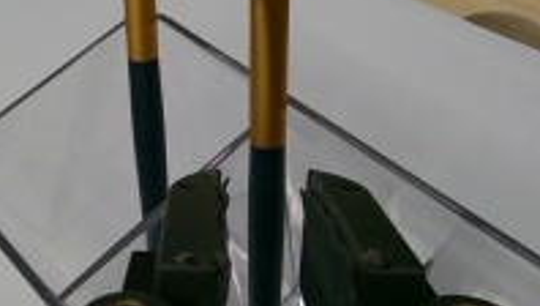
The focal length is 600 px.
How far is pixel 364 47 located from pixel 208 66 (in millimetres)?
148

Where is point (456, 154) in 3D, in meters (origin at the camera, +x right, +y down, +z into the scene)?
(0.070, 0.001, 0.235)

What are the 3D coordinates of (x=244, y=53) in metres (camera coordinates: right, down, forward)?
(-0.013, -0.045, 0.273)

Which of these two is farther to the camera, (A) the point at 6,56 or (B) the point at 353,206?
(A) the point at 6,56

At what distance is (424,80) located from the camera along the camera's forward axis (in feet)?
0.84

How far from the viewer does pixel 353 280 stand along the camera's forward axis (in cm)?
7.5

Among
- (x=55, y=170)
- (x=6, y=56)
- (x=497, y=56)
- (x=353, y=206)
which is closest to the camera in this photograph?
(x=353, y=206)

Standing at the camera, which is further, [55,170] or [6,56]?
[6,56]

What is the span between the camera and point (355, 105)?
253mm

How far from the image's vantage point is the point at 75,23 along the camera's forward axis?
0.30 m

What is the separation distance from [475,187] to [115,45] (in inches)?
5.75

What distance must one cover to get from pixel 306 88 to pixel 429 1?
9.9 centimetres

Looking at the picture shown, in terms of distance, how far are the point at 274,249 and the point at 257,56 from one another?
36 mm

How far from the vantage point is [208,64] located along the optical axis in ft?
0.44

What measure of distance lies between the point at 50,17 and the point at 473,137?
212mm

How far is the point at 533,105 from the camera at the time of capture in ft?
0.80

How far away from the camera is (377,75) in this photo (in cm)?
26.2

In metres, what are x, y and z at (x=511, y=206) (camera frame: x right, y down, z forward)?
(0.085, 0.019, 0.220)

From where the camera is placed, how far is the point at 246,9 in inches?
11.43

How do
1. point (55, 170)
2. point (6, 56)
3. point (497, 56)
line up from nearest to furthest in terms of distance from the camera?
point (55, 170) < point (497, 56) < point (6, 56)

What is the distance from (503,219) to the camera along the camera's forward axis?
21.8 centimetres

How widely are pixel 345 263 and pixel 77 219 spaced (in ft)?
0.32
